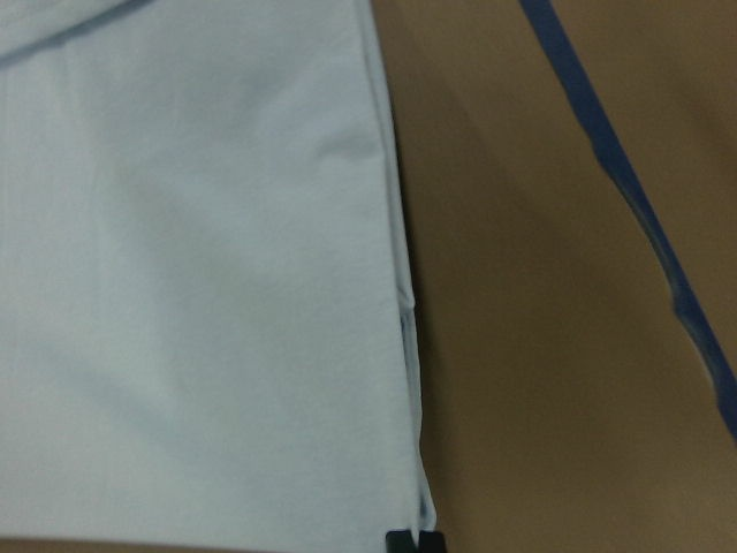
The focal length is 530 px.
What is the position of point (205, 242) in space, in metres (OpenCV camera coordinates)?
(-0.074, -0.014, 0.239)

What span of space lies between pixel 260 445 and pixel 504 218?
0.469 ft

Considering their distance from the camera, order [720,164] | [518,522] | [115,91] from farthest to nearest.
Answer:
[115,91] > [518,522] > [720,164]

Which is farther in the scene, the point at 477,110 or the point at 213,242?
the point at 213,242

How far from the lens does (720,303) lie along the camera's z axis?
200mm

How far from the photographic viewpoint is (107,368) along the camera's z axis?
25.8cm

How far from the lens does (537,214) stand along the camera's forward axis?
0.213 meters

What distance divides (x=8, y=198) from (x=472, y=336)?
0.768 feet

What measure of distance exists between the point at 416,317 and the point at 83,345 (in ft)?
0.538

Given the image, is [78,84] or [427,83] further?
[78,84]

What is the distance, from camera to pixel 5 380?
0.894ft

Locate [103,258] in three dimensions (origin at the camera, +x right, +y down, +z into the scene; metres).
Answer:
(-0.127, -0.008, 0.254)

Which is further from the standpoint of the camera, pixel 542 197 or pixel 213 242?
pixel 213 242

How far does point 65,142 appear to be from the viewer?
0.254 metres

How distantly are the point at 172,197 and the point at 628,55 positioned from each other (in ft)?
0.648

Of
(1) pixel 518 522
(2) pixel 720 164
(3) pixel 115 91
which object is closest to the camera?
(2) pixel 720 164

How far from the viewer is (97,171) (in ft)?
0.823

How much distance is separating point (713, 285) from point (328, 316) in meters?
0.149

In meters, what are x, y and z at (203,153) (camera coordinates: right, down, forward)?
(-0.075, -0.054, 0.239)

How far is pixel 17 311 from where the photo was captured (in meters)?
0.267

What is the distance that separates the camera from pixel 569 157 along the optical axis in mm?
208

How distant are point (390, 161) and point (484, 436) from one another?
12.2cm

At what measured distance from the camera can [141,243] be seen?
24.8 cm
